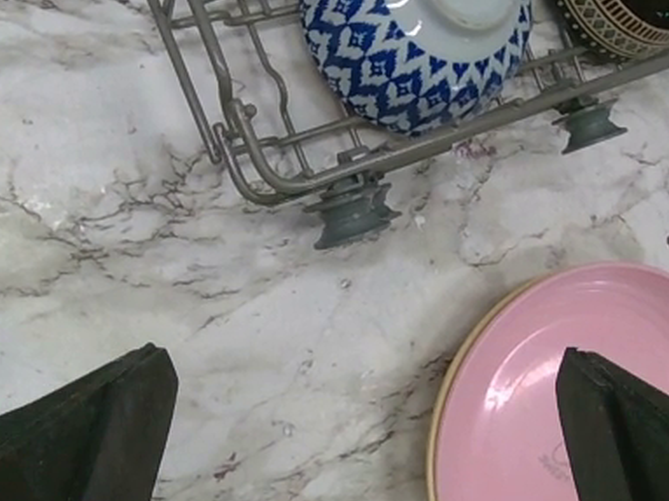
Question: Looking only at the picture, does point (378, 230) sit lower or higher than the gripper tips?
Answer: higher

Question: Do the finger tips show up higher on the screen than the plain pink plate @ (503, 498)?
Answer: yes

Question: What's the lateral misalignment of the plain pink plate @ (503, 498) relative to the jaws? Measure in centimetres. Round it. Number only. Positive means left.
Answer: -6

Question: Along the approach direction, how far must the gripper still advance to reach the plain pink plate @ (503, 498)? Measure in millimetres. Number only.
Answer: 62

